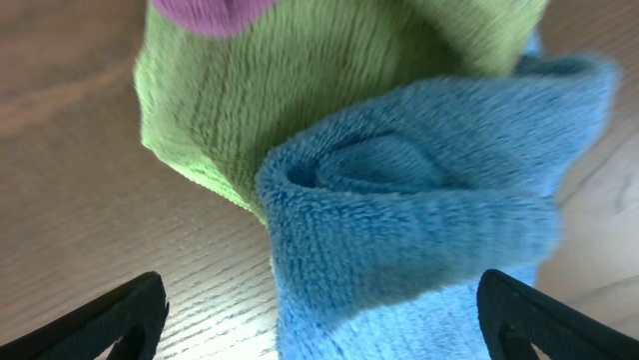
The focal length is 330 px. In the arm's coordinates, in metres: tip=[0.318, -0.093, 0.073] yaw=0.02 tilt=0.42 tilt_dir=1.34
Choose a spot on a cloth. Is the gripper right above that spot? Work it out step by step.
Cloth: pixel (406, 189)
Where the gripper would land: (314, 290)
Error right in the picture ≈ 0.032 m
Error up in the picture ≈ 0.031 m
Picture right, in the arm's axes = (cos(yaw), sin(yaw)) = (cos(0.02), sin(0.02)) = (1.000, 0.020)
Picture up, in the arm's axes = (-sin(yaw), cos(yaw)) = (-0.020, 1.000)
Move = error right × picture right + error up × picture up = 0.032 × (1.000, 0.020) + 0.031 × (-0.020, 1.000) = (0.031, 0.032) m
Goal = tip + move = (0.318, -0.093) + (0.031, 0.032) = (0.349, -0.061) m
Length of the move = √(0.031² + 0.032²) = 0.045 m
Lined up (within 0.02 m)? 0.045 ≥ 0.02, so no
